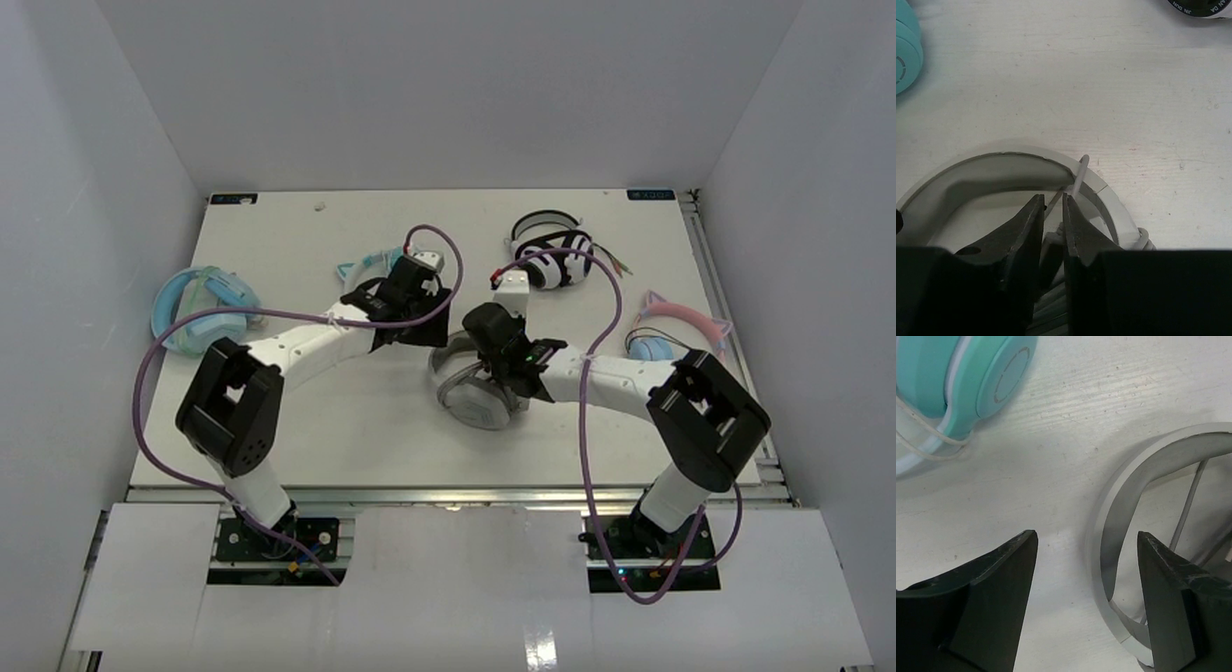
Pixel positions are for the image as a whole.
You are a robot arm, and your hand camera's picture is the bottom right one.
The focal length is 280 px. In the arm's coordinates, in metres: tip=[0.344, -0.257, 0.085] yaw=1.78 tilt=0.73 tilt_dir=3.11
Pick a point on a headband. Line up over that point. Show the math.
Headband: at (1171, 451)
Where the gripper would land: (1071, 512)
Gap right in the picture ≈ 0.059 m
Gap up in the picture ≈ 0.046 m
Picture right, in the arm's axes = (cos(yaw), sin(yaw)) = (cos(1.78), sin(1.78)) = (-0.208, 0.978)
Picture up, in the arm's axes = (-sin(yaw), cos(yaw)) = (-0.978, -0.208)
Move = gap right * picture right + gap up * picture up = 0.059 * (-0.208, 0.978) + 0.046 * (-0.978, -0.208) = (-0.057, 0.048) m
Goal = tip + move = (0.344, -0.257) + (-0.057, 0.048) = (0.287, -0.209) m
Length of the move = sqrt((-0.057)^2 + 0.048^2) = 0.075 m
Lined up to begin with (within 0.02 m)? 0.075 >= 0.02, so no
